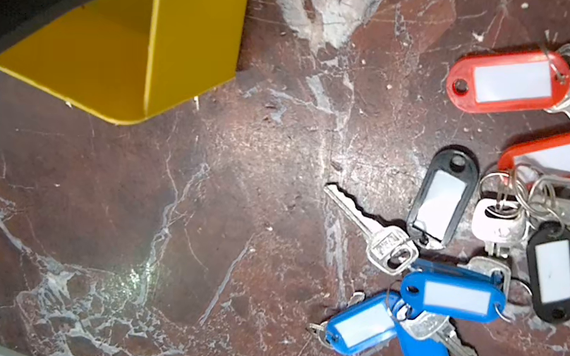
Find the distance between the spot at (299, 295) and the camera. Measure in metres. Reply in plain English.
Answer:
The estimated depth of the spot at (299, 295) from the camera is 0.266 metres.
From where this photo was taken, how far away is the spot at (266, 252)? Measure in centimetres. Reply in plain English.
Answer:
From where the picture was taken, the spot at (266, 252) is about 26.5 centimetres away.
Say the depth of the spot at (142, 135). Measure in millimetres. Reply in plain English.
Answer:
The distance between the lens and the spot at (142, 135) is 270 millimetres.
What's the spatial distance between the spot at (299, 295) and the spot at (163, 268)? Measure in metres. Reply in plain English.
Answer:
Straight-line distance, the spot at (299, 295) to the spot at (163, 268): 0.081 metres.
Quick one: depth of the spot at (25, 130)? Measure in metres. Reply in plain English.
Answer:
The distance between the lens and the spot at (25, 130) is 0.305 metres.
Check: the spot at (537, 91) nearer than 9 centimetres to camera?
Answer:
No
